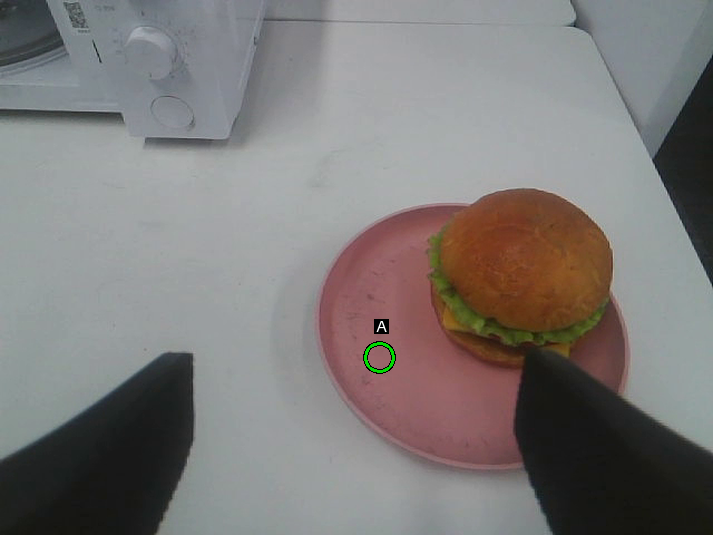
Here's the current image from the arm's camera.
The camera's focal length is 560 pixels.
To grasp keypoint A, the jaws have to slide right.
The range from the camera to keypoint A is 15.1 inches.
